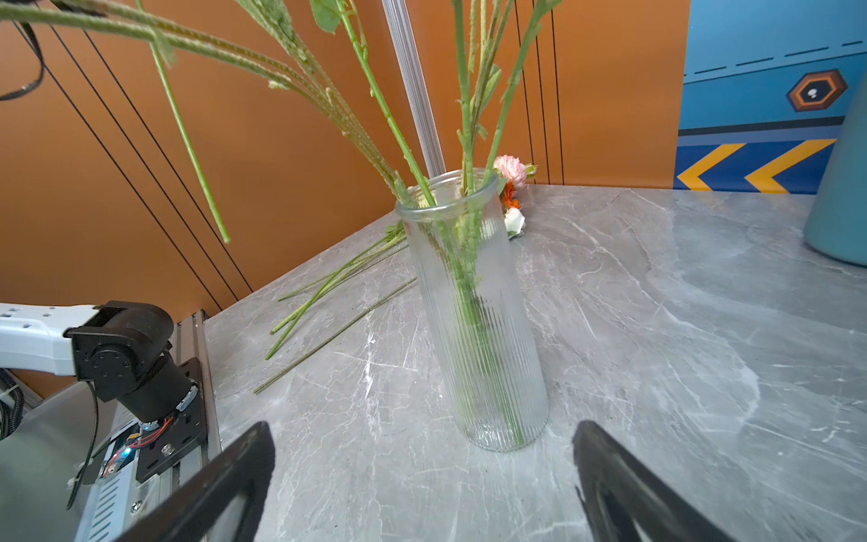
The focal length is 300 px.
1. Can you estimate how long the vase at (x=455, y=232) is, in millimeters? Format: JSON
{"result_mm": 210}
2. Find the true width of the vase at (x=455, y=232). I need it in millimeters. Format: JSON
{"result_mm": 68}
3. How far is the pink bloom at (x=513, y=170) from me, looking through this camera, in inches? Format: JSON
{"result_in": 21.1}
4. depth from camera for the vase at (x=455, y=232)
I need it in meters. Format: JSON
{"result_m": 0.177}
